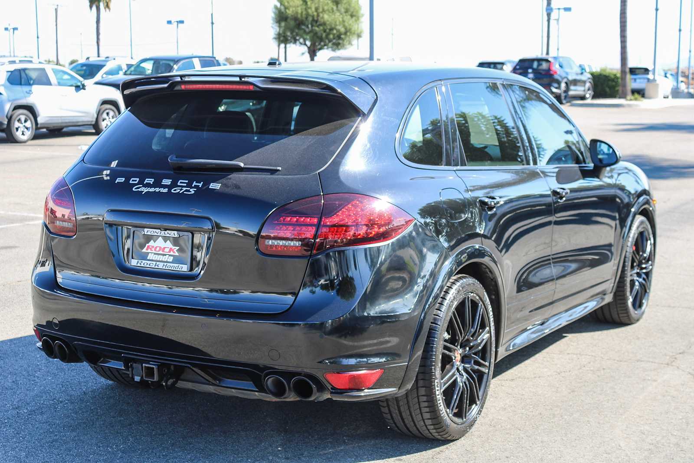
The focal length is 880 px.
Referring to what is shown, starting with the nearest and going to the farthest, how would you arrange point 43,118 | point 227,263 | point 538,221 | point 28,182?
1. point 227,263
2. point 538,221
3. point 28,182
4. point 43,118

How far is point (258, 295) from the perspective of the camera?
11.7ft

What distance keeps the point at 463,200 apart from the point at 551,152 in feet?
4.40

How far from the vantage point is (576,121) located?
91.7 feet

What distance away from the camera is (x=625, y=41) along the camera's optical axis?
130 feet

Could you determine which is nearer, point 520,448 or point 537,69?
point 520,448

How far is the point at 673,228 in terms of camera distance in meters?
10.5

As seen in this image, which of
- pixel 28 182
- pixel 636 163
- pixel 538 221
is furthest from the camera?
pixel 636 163

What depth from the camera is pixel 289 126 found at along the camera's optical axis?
12.6 feet

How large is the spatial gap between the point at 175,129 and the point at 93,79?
24.0 meters

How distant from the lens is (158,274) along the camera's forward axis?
12.3 ft

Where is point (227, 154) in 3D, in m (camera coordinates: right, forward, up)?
(-0.52, 3.81, 0.33)

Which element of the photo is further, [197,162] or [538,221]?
[538,221]

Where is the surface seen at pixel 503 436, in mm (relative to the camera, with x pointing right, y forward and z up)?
(753, 4258, -986)

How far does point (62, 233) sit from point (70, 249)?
96 millimetres

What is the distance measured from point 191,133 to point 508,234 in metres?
1.67

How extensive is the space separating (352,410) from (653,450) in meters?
1.48

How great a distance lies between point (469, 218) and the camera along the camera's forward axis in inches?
164

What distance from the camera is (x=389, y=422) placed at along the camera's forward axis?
4.11 m

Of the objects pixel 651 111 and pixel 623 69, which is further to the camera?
pixel 623 69

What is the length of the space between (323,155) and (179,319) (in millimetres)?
907

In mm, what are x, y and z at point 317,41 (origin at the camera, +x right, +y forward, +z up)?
(-2370, 71562, 15343)

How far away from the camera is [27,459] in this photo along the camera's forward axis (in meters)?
3.91
